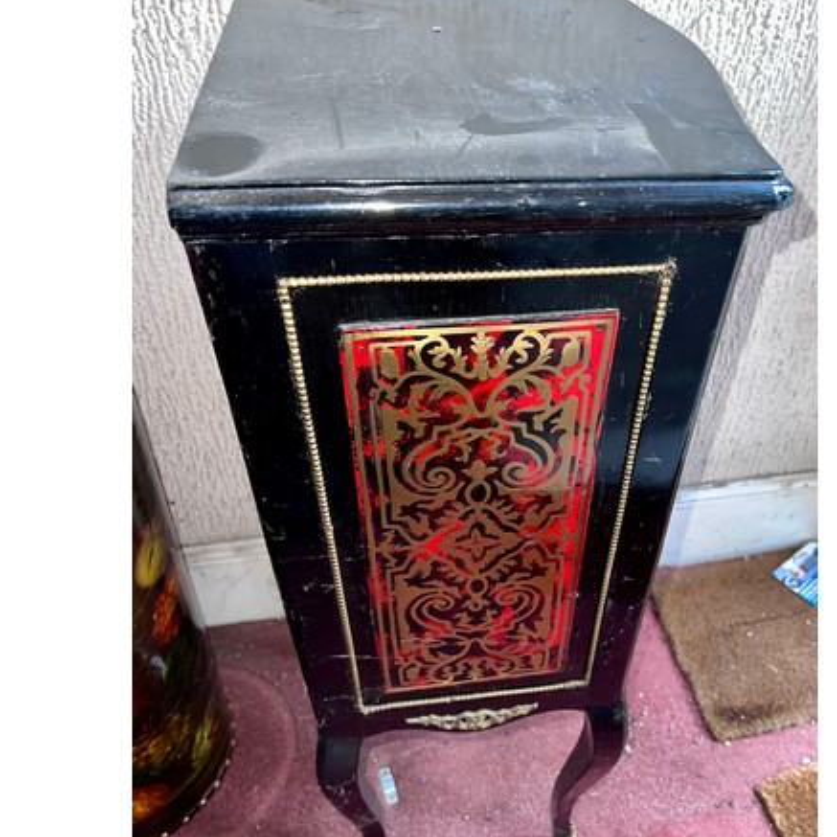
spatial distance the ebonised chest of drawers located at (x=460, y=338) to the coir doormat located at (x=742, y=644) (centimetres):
110
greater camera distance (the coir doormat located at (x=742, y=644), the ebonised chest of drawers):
coir doormat
